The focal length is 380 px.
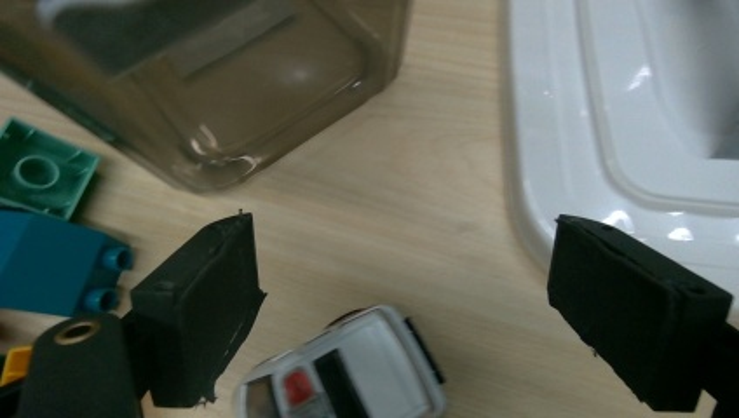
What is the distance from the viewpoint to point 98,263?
0.141m

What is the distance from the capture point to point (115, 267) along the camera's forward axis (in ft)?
0.472

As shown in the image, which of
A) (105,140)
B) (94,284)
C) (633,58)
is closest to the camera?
(105,140)

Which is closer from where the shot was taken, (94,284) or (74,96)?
(74,96)

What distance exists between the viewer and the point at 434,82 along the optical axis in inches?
7.24

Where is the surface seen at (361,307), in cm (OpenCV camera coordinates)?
(-0.3, 3.7, 14.2)

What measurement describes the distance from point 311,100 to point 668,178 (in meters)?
0.150

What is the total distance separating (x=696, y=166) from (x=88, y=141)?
10.41 inches

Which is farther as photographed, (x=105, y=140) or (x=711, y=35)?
(x=711, y=35)

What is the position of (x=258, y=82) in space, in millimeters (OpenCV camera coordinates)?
(-48, -55, 164)

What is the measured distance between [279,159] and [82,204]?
89 millimetres

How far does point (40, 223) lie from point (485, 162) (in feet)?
0.556

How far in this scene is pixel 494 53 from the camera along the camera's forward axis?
0.190m

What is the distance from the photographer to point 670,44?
175 millimetres

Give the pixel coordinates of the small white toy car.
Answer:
(344, 371)

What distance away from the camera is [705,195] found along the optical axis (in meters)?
0.141

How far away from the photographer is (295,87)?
6.77 inches

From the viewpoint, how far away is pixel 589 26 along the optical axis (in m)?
0.182
